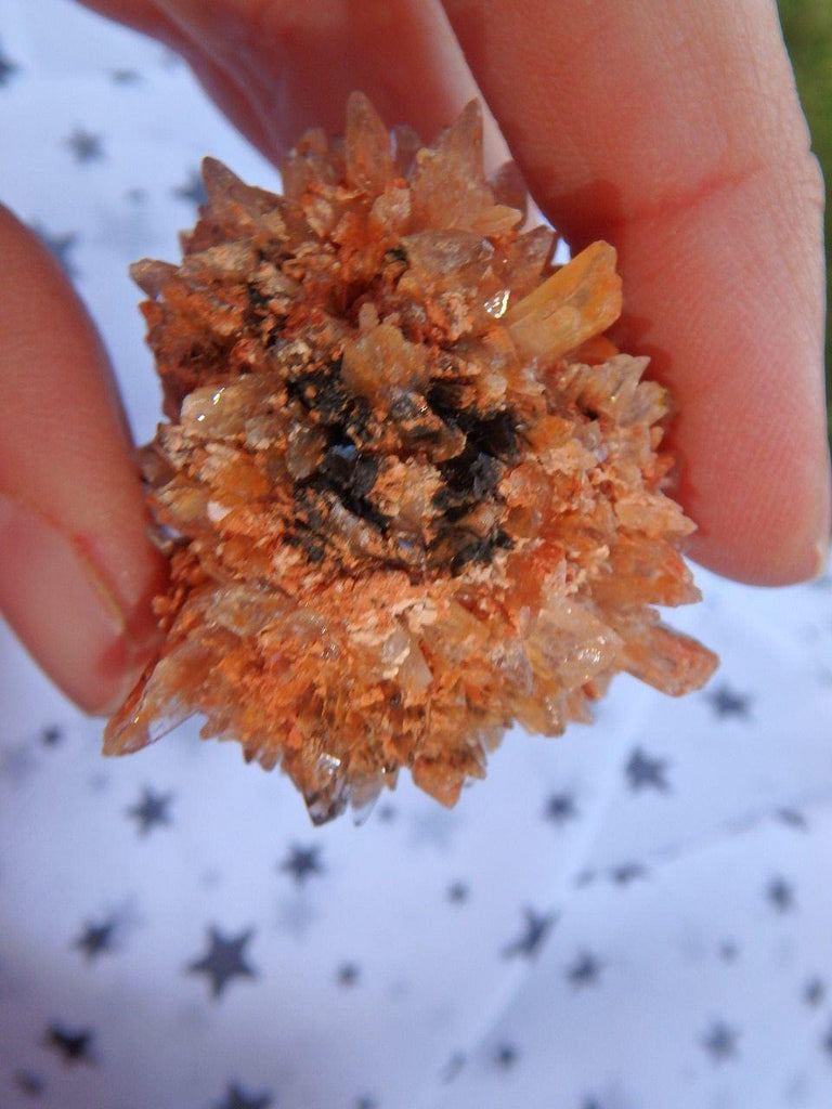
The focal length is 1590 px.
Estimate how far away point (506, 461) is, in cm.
10.9
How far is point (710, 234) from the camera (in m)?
0.130
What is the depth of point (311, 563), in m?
0.109
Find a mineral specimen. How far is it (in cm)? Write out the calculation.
Location: (400, 471)
Edges: (355, 94), (438, 798)
Span in pixels = sqrt((438 - 355)**2 + (798 - 94)**2) = 709 px
True span ~ 5.0 cm
Distance = focal length * true span / span in pixels = 1590 * 5.0 / 709 = 11.2 cm
